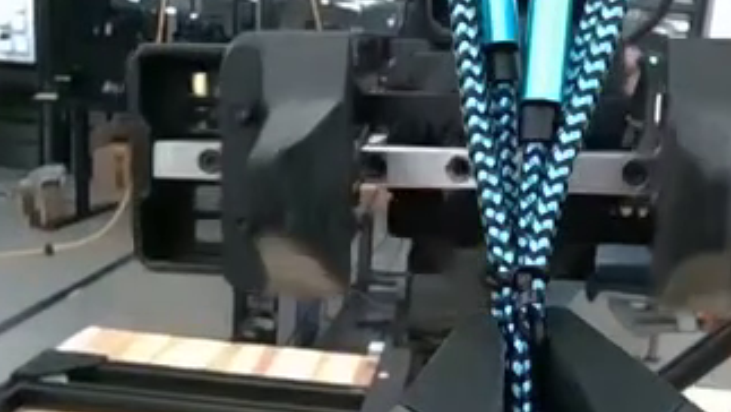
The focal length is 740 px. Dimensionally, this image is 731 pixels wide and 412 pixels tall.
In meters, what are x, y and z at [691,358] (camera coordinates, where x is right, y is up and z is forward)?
(0.277, -0.130, 0.593)

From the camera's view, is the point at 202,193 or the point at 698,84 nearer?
the point at 698,84

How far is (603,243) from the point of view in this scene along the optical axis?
17.5cm

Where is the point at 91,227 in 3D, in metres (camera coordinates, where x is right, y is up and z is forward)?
(-1.606, -0.129, 4.544)

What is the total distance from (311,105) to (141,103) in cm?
4.9

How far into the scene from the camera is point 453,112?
0.18 m

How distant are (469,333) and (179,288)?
141.92 inches

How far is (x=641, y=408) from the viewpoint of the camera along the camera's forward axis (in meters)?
0.07

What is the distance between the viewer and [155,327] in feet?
10.10

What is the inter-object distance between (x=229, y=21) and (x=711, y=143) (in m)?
4.56

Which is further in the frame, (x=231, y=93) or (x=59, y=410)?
(x=59, y=410)

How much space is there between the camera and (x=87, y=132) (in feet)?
15.67

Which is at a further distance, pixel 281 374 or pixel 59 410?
pixel 281 374

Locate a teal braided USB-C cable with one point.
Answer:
(526,143)

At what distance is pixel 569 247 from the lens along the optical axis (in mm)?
179

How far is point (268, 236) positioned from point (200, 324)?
10.083 ft

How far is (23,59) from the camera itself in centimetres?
484.5

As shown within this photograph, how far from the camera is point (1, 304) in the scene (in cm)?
325.0
